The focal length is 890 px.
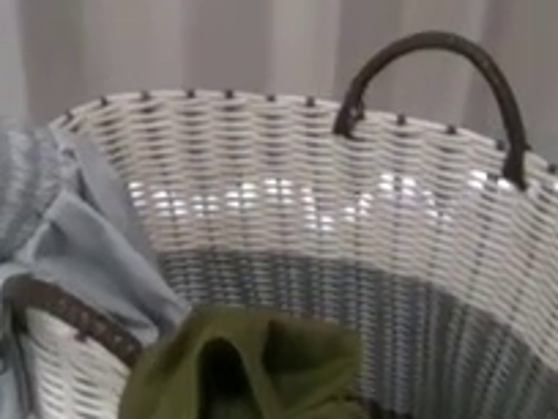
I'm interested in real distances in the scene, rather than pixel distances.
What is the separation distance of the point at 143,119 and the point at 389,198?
207 millimetres

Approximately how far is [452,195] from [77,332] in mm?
320

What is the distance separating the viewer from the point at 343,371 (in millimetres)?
412

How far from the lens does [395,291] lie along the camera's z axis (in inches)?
28.85

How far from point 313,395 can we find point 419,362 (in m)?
0.371

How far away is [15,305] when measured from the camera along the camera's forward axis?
1.461 ft

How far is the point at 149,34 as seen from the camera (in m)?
1.240

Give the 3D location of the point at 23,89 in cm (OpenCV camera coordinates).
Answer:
(-35.8, -16.7, 122.3)

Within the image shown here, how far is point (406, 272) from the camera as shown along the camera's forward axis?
28.29 inches

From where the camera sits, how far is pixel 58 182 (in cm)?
46.7

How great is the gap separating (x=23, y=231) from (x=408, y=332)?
38.5 centimetres

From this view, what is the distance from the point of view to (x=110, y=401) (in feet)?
1.472

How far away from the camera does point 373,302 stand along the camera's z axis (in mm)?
750

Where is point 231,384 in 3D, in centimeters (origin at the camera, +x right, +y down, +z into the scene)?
(-2.1, 7.4, 37.4)

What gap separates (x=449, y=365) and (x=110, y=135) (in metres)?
0.331

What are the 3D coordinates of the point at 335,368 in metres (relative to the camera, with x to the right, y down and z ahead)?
(0.024, 0.073, 0.408)

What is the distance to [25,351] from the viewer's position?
479 millimetres
